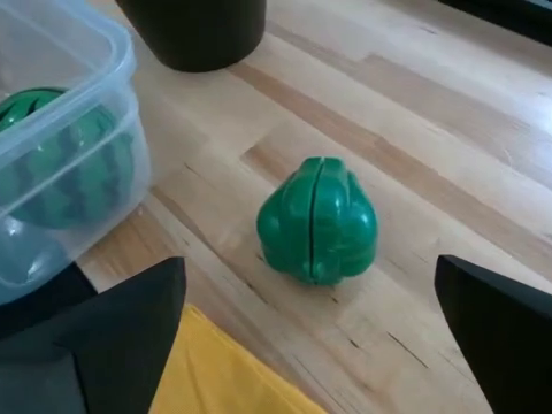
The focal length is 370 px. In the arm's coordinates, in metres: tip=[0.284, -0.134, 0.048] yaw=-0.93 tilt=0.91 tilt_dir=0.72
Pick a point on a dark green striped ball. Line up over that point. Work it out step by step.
Dark green striped ball: at (45, 161)
Spot straight below the gripper: (320, 322)
Gap right in the image ~ -0.089 m
Gap up in the image ~ 0.038 m
Image right, in the arm's axes = (cos(yaw), sin(yaw)) = (cos(-0.93), sin(-0.93)) = (0.598, -0.802)
Image up, in the arm's axes = (-sin(yaw), cos(yaw)) = (0.802, 0.598)
Move = gap right * image right + gap up * image up = -0.089 * (0.598, -0.802) + 0.038 * (0.802, 0.598) = (-0.023, 0.094) m
New position = tip + move = (0.284, -0.134) + (-0.023, 0.094) = (0.261, -0.040) m
Length of the move = sqrt((-0.023)**2 + 0.094**2) = 0.097 m
Lined up before the move (within 0.02 m)? 0.097 >= 0.02, so no
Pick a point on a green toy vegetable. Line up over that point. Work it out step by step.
Green toy vegetable: at (315, 235)
Spot straight below the gripper: (320, 322)
Gap right in the image ~ 0.001 m
Gap up in the image ~ 0.022 m
Image right, in the arm's axes = (cos(yaw), sin(yaw)) = (cos(-0.93), sin(-0.93)) = (0.598, -0.802)
Image up, in the arm's axes = (-sin(yaw), cos(yaw)) = (0.802, 0.598)
Move = gap right * image right + gap up * image up = 0.001 * (0.598, -0.802) + 0.022 * (0.802, 0.598) = (0.018, 0.012) m
New position = tip + move = (0.284, -0.134) + (0.018, 0.012) = (0.302, -0.122) m
Length of the move = sqrt(0.018**2 + 0.012**2) = 0.022 m
Lined up before the move (within 0.02 m)? 0.022 >= 0.02, so no
